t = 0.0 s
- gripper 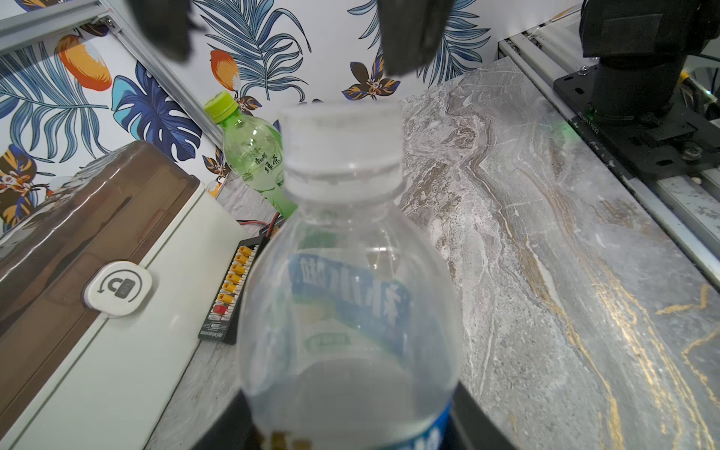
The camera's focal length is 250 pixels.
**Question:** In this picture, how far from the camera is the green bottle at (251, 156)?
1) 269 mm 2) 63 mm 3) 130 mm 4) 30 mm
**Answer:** 1

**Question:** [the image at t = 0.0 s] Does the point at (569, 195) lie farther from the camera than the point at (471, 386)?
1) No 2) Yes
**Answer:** 2

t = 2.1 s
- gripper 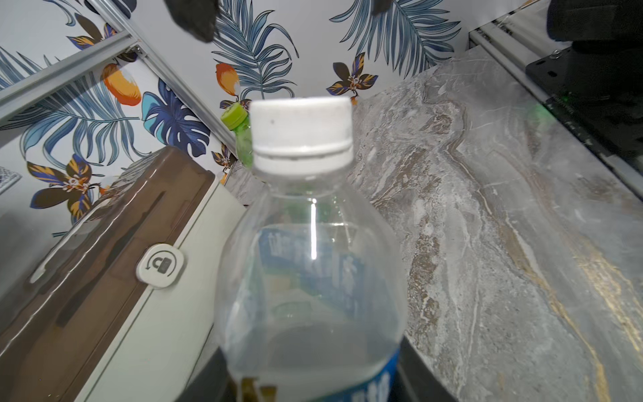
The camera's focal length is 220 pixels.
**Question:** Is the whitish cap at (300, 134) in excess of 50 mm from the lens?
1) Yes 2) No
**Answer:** 1

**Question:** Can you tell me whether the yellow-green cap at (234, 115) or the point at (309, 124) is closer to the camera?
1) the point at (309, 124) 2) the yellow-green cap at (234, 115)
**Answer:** 1

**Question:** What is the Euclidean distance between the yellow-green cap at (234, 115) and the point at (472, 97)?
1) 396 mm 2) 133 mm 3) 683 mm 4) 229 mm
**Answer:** 1

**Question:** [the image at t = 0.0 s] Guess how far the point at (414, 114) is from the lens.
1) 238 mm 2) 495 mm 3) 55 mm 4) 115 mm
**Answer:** 2

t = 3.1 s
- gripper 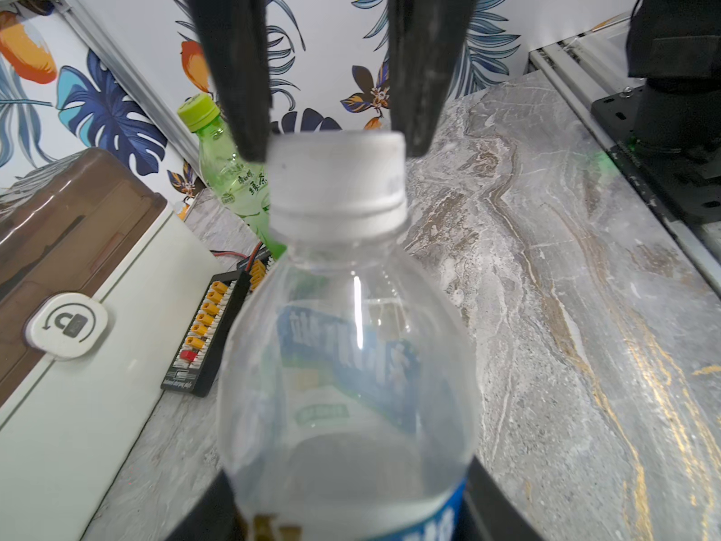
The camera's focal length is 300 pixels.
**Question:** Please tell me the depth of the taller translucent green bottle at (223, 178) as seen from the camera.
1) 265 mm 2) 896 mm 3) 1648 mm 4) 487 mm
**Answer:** 1

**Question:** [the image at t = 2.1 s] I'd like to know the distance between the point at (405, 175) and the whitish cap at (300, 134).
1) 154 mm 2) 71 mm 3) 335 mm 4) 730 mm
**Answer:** 3

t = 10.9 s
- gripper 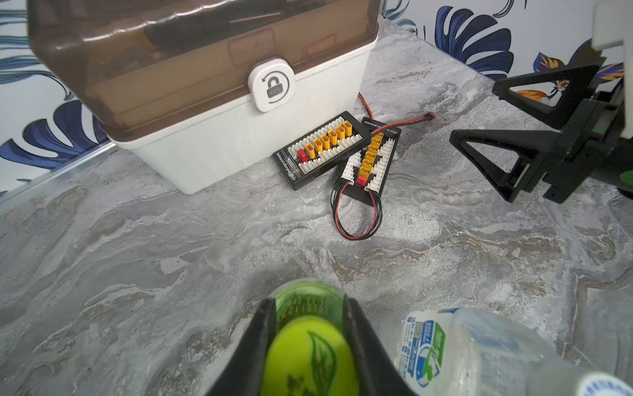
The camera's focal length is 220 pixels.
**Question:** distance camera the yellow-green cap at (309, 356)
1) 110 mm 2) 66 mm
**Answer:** 2

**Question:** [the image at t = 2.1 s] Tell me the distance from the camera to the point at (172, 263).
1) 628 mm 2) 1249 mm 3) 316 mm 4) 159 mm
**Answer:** 3

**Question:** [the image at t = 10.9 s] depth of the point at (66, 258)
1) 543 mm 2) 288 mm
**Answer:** 2

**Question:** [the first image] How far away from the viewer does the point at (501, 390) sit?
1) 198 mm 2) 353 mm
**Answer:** 1

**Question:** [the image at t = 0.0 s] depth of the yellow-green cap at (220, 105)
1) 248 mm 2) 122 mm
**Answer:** 1

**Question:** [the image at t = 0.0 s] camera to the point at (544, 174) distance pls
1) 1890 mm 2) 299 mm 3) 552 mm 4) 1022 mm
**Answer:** 2

